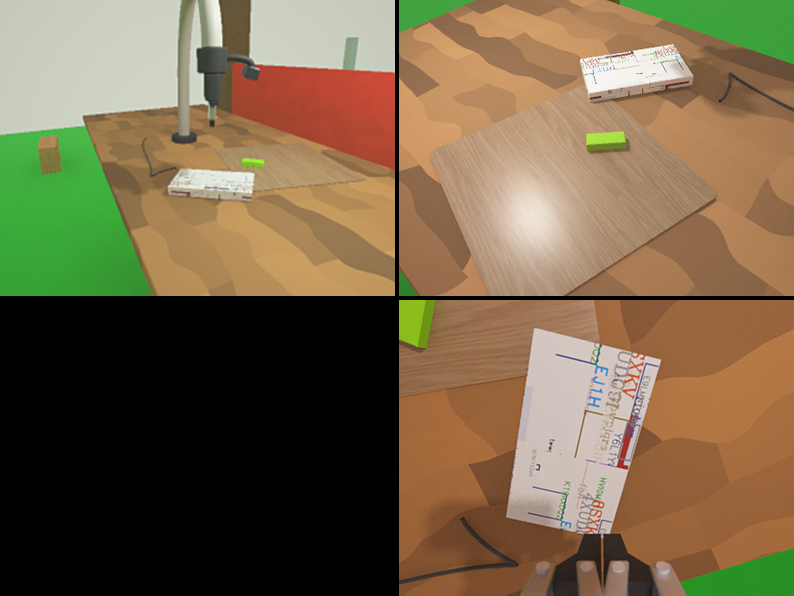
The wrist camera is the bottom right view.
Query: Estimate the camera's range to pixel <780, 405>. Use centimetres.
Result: The camera is 24.3 centimetres from pixel <780, 405>.
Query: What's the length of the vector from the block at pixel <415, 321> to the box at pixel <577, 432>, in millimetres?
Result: Around 164 millimetres.
